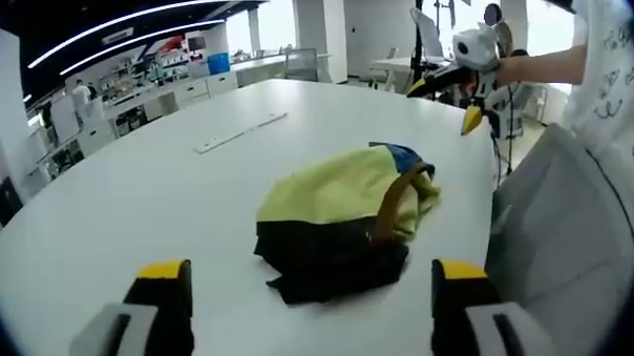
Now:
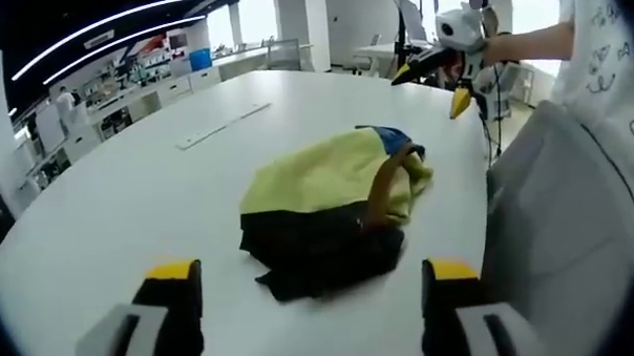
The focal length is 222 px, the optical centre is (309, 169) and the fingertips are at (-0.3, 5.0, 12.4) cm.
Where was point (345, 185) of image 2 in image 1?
[357, 200]
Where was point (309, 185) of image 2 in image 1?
[323, 198]
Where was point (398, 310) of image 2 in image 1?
[402, 318]
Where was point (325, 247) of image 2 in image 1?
[335, 257]
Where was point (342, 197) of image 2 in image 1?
[354, 212]
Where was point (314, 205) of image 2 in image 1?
[328, 217]
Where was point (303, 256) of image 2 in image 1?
[314, 264]
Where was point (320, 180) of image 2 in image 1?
[334, 194]
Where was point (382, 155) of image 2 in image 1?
[393, 173]
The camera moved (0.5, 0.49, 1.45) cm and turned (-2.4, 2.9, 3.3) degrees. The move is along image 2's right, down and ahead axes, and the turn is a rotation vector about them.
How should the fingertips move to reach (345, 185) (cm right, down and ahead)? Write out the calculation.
Same point in image 1: (357, 200)
Lens distortion: small
Corrected for the turn = (357, 200) rotated by (2.4, -2.9, -3.3) degrees = (347, 188)
Disparity in y = 188 − 185 = 3 px, too small to triangulate
Depth by eye ≈ 23.4 cm
Right of the camera = (x − centre x) × depth ÷ focal length = (345 − 309) × 23.4 ÷ 222 = 3.8 cm
Down from the camera = (y − centre y) × depth ÷ focal length = (185 − 169) × 23.4 ÷ 222 = 1.7 cm
Offset = (right, down, depth) − fingertips = (3.8, 1.7, 23.4) − (-0.3, 5.0, 12.4) = (4.1, -3.3, 11.0) cm
Between the fingers? no
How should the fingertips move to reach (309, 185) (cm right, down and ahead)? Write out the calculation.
Same point in image 1: (323, 198)
Lens distortion: small
Corrected for the turn = (323, 198) rotated by (2.4, -2.9, -3.3) degrees = (313, 188)
Disparity in x = 313 − 309 = 4 px, too small to triangulate
Depth by eye ≈ 22.9 cm
Right of the camera = (x − centre x) × depth ÷ focal length = (309 − 309) × 22.9 ÷ 222 = 0.0 cm
Down from the camera = (y − centre y) × depth ÷ focal length = (185 − 169) × 22.9 ÷ 222 = 1.7 cm
Offset = (right, down, depth) − fingertips = (0.0, 1.7, 22.9) − (-0.3, 5.0, 12.4) = (0.3, -3.3, 10.5) cm
Between the fingers? no
